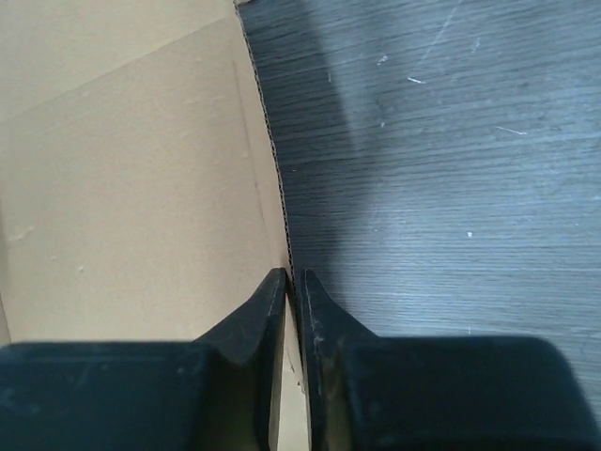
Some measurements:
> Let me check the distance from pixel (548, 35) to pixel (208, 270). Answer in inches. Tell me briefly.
Just about 8.4 in.
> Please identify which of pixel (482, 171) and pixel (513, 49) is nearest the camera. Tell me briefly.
Pretty sure it's pixel (513, 49).
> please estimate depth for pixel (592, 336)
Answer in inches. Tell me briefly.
Depth: 7.4 in.
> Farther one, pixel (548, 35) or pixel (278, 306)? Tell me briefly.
Pixel (548, 35) lies farther out.
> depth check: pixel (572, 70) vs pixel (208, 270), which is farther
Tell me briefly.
Pixel (208, 270), I'd say.
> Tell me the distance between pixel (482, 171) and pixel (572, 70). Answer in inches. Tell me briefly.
Estimated: 2.0 in.
